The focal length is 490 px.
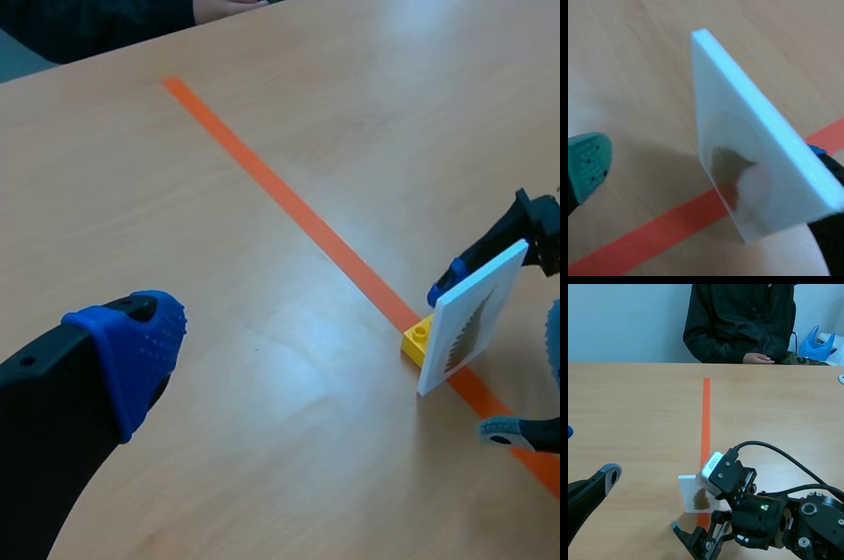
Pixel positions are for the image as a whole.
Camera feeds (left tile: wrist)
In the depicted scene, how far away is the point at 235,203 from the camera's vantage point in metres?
0.423

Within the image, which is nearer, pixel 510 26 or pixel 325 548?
pixel 325 548

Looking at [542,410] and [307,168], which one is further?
[307,168]

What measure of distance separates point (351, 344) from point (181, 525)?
154mm

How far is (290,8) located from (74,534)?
1.987ft

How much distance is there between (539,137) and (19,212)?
483 millimetres

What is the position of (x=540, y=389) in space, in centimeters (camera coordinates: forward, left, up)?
(30.6, -17.4, -7.3)

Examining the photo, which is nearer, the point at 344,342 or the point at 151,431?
the point at 151,431

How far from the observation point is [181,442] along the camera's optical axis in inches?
12.03

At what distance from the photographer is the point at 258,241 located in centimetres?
39.6

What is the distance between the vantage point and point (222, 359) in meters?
0.337

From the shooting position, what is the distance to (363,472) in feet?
0.935

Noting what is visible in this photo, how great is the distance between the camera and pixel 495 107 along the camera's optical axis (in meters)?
0.483

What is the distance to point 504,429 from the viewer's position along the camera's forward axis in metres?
0.234

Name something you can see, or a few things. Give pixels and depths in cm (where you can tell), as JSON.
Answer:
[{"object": "card", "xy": [470, 316], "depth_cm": 25.6}, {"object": "small yellow brick", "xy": [417, 344]}]

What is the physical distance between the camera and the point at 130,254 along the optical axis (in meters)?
0.398

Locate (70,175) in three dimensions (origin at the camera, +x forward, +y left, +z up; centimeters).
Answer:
(45.7, 18.7, 9.4)

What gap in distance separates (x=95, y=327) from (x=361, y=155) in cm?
39.8
